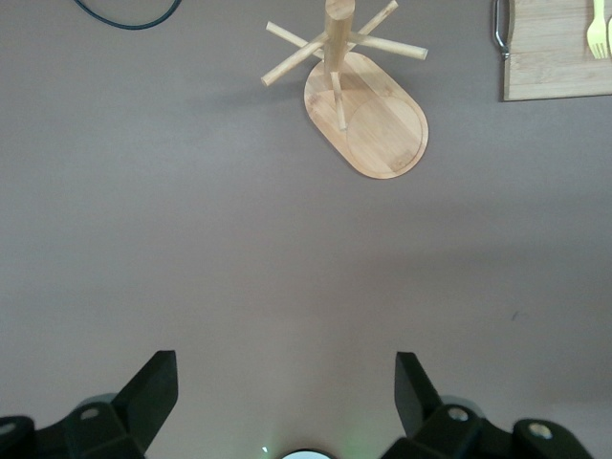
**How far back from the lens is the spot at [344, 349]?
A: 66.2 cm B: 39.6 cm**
A

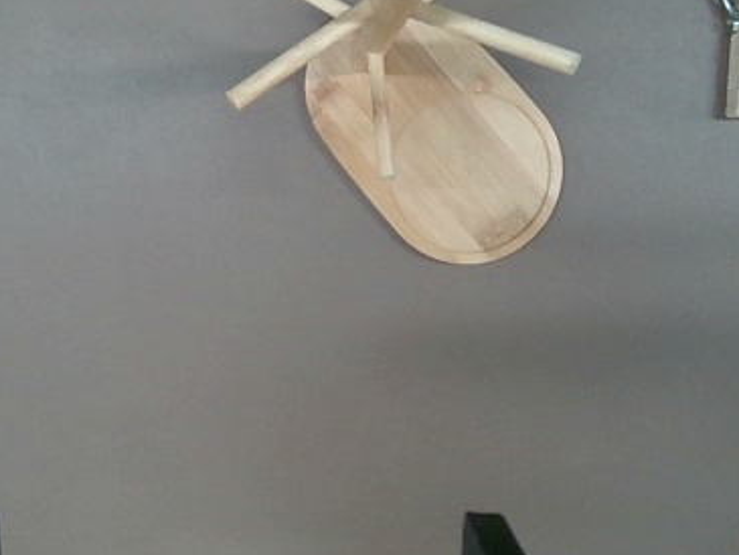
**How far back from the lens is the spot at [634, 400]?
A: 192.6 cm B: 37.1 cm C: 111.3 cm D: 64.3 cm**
D

